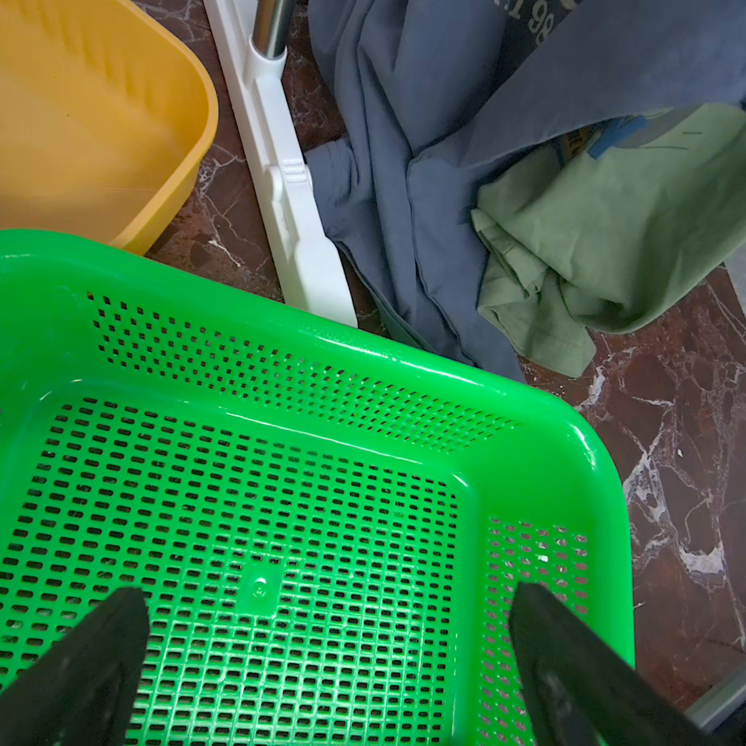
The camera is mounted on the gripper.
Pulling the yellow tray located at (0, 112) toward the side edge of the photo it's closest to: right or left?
Left
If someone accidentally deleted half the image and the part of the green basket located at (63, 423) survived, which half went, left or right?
Right
